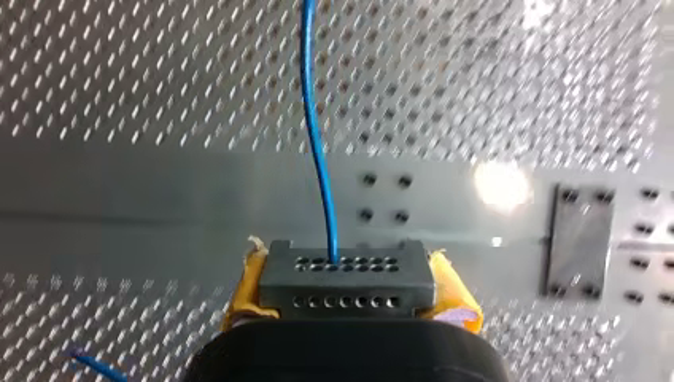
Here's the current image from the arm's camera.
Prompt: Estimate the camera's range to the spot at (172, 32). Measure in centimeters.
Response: 39.2 centimeters.

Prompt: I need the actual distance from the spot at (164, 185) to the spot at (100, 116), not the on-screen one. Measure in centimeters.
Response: 7.6 centimeters.

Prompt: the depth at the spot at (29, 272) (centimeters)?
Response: 41.5 centimeters.

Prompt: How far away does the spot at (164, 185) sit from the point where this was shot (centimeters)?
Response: 40.8 centimeters.

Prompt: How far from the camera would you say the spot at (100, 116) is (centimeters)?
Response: 40.0 centimeters.

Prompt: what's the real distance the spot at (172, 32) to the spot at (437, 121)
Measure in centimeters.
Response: 23.1 centimeters.

